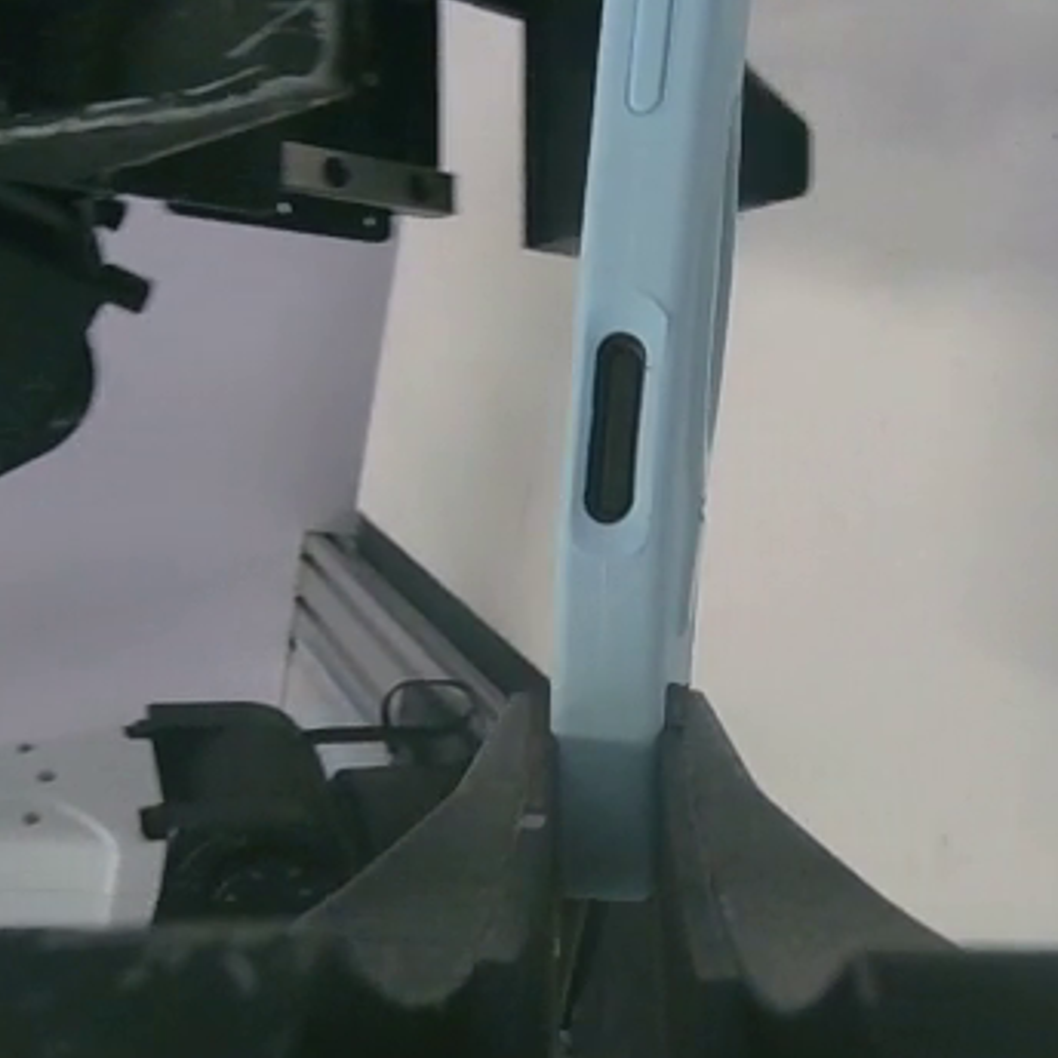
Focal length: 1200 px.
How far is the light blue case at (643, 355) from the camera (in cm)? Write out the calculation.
True size ≈ 1.5 cm
Endpoints: (575, 349), (719, 362)
Size in the image = √((719 - 575)² + (362 - 349)²) = 145 px
Distance = focal length · true size / size in the image = 1200 · 1.5 / 145 = 12.4 cm
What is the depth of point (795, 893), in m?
0.085
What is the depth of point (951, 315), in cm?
31.7
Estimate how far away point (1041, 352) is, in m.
0.292
